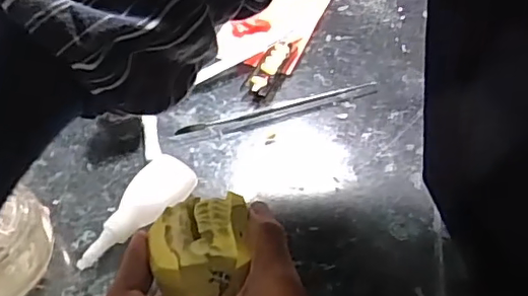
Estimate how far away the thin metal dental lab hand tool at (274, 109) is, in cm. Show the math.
Edges: (174, 134), (375, 85)
Real span across the line of sight ≈ 15.6 cm
Span in pixels = √((375 − 174)² + (134 − 85)²) = 207 px
Focal length ≈ 580 px
Distance from the camera = focal length × real span / span in pixels = 580 × 15.6 / 207 = 43.7 cm
